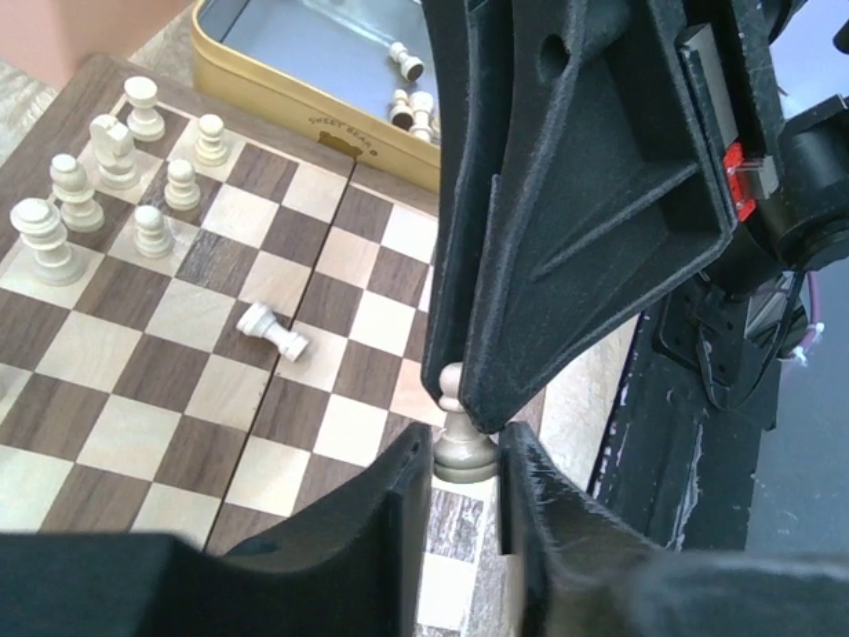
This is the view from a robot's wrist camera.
Q: For the pale pawn at 83,214, what's the left/right correction for the gripper?
a) right by 18.1 cm
b) left by 18.1 cm
A: b)
Q: For the chessboard at 160,428, what's the left/right correction for the gripper?
a) right by 14.0 cm
b) left by 14.0 cm
A: b)
Q: Along the approach axis only, how far from the fingertips to the chessboard at 160,428?
a) 3.9 cm
b) 9.4 cm
c) 6.1 cm
A: c)
Q: Is the gripper going to be short of the pale pawn at 83,214 even after moving 24 cm in the direction it points?
a) Yes
b) No
A: b)
